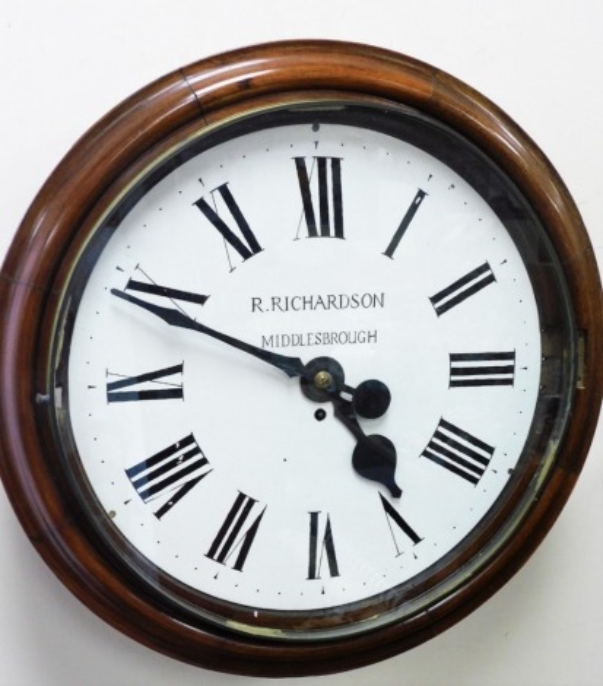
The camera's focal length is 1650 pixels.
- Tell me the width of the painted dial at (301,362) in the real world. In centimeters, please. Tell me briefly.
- The breadth of the painted dial at (301,362) is about 29.0 cm.
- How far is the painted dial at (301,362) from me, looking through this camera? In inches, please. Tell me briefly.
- The painted dial at (301,362) appears at a camera distance of 40.1 in.
